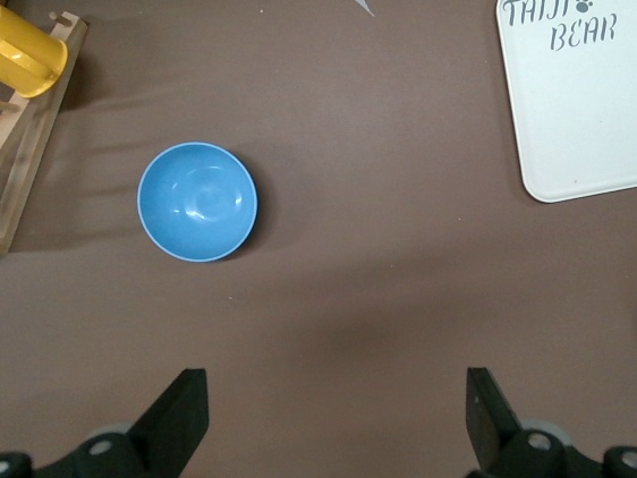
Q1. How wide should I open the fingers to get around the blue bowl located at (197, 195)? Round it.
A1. 0.13 metres

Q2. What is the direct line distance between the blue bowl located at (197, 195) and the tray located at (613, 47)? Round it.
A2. 0.53 metres

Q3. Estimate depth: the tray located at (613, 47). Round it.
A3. 0.52 metres

